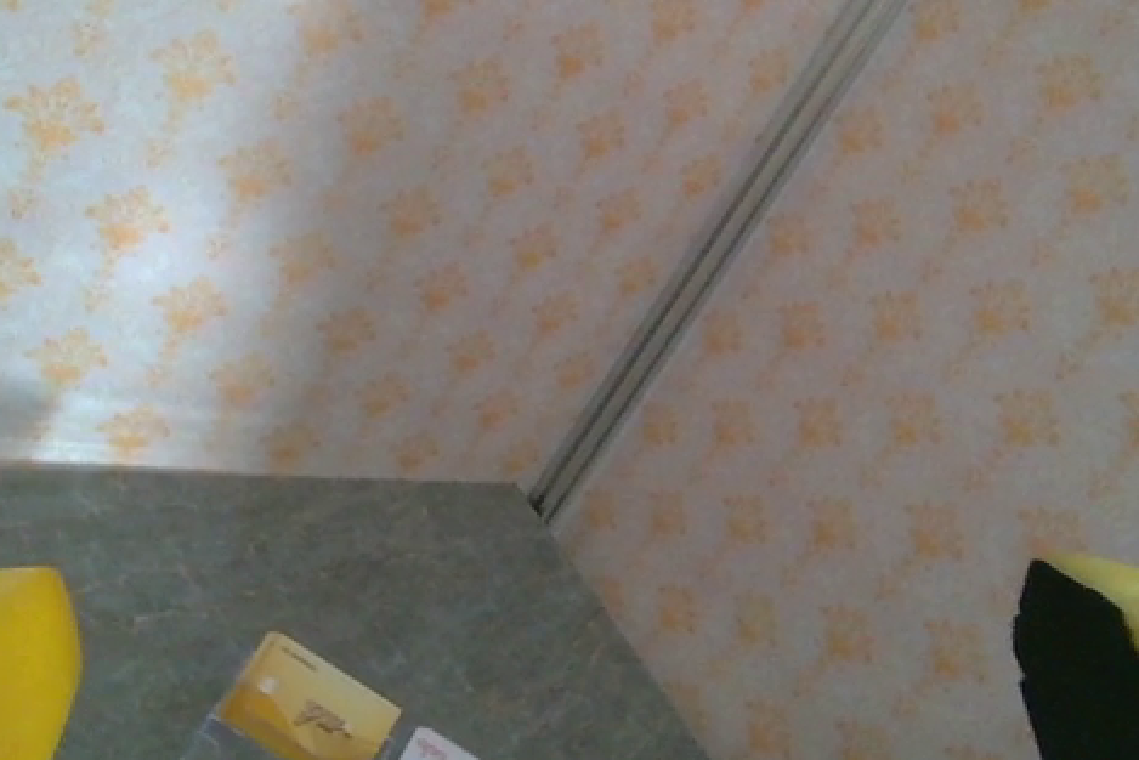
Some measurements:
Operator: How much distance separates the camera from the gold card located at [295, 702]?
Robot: 0.560 m
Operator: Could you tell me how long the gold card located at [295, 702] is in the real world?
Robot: 0.093 m
